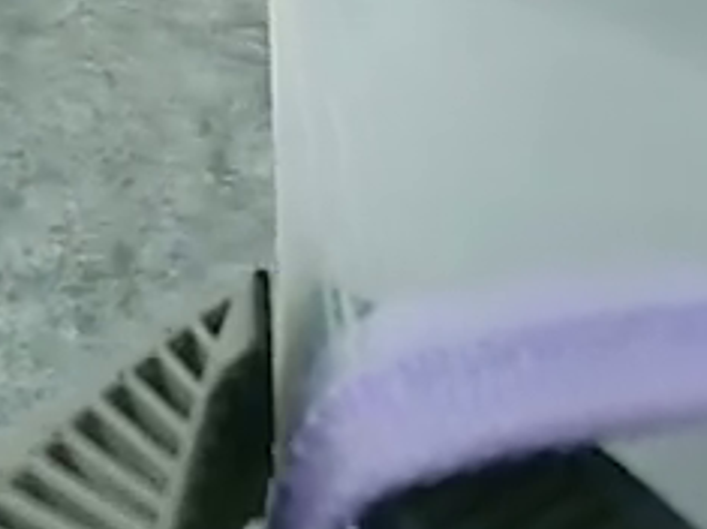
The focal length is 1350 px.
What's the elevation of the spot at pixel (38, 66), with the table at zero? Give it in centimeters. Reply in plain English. It's 0.0 cm up.
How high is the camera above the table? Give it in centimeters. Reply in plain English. The camera is at 26.5 cm.
